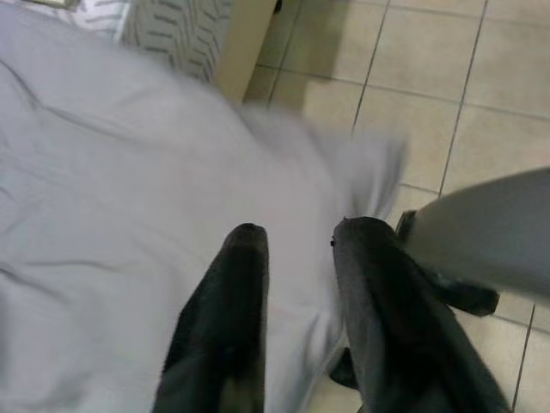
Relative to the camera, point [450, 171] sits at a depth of 72.1 centimetres.
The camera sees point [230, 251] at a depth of 7.9 centimetres.
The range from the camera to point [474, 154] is 71.7 centimetres.
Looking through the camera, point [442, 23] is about 77.8 centimetres away.
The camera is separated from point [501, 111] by 72.2 centimetres.
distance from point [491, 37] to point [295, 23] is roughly 43.9 centimetres
